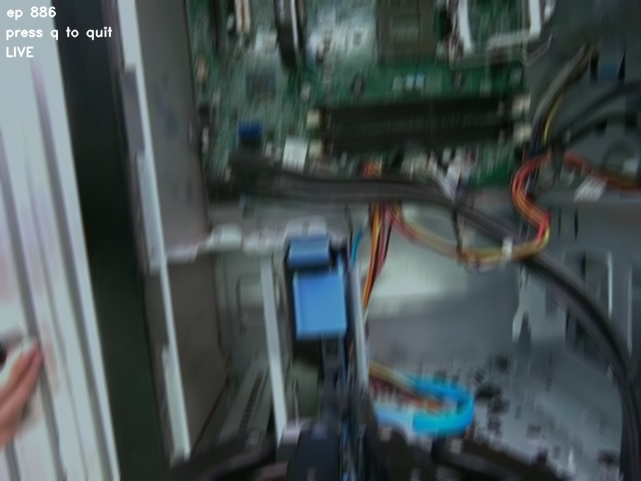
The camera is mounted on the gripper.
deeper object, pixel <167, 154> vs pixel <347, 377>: pixel <167, 154>
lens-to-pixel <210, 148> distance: 28.9 centimetres
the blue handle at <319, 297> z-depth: 16.7 centimetres
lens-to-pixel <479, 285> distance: 32.9 centimetres
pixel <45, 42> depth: 30.5 centimetres
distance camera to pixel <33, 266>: 32.6 centimetres
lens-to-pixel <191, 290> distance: 26.2 centimetres
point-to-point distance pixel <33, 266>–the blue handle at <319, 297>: 28.7 centimetres
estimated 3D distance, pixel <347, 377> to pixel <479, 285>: 19.5 centimetres
